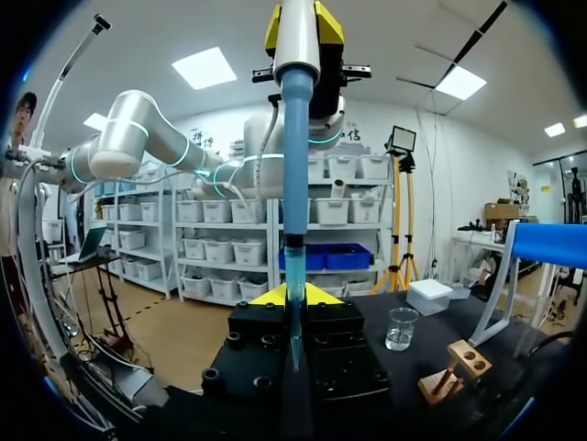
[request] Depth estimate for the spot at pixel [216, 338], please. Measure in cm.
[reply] 128.8 cm
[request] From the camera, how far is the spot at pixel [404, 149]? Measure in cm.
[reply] 153.0 cm
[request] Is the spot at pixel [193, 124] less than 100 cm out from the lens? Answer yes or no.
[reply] no
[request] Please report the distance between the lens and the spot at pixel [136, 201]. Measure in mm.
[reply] 2457 mm
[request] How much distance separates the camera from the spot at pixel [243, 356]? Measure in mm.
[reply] 61 mm
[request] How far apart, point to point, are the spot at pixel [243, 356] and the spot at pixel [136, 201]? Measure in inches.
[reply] 143.5 in
